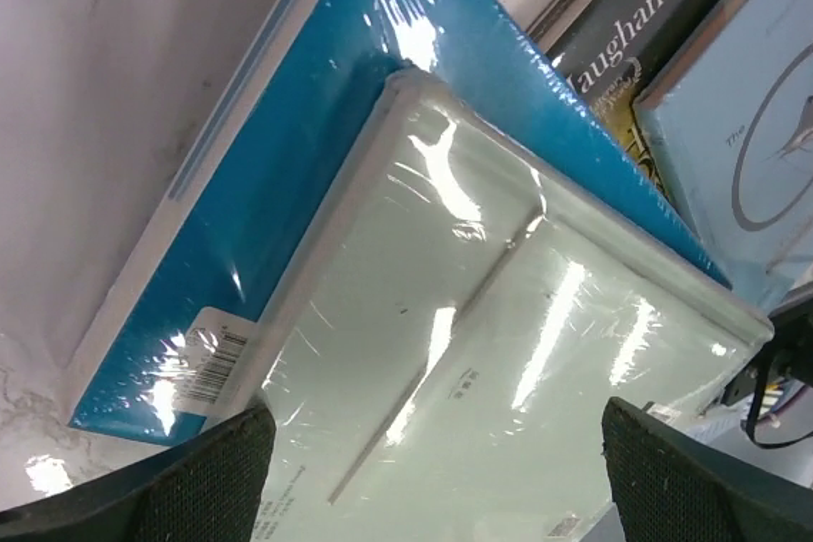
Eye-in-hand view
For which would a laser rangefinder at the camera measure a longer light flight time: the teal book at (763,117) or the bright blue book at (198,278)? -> The teal book.
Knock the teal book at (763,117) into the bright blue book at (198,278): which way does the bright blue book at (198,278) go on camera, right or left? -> Left.
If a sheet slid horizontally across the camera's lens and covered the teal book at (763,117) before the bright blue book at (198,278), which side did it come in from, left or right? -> Right.
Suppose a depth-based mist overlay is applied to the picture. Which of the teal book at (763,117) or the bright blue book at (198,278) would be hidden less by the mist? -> The bright blue book.
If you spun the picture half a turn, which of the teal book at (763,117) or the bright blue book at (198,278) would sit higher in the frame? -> The bright blue book.
